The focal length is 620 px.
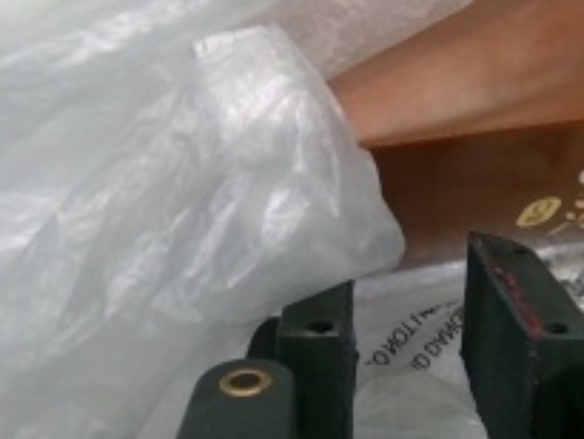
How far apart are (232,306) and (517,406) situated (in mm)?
45

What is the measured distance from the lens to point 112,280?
0.377 ft

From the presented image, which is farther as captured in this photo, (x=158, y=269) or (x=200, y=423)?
(x=158, y=269)

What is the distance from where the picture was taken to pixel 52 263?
0.401ft

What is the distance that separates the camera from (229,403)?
0.068m

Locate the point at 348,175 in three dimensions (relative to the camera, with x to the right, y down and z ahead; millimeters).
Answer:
(9, -7, 100)

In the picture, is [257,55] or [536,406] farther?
[257,55]

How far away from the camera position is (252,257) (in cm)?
9.6

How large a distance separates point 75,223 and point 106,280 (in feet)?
0.055

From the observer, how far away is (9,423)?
107 millimetres

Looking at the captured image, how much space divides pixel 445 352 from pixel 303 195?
6.0 centimetres

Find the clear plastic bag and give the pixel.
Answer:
(175, 166)

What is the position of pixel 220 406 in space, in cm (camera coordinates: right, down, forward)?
(-0.8, 2.1, 6.8)

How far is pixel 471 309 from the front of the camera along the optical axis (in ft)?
0.338

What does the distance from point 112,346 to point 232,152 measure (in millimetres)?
40

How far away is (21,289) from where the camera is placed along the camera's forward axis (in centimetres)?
12.1

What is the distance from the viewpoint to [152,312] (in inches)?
4.22

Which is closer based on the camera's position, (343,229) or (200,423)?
(200,423)
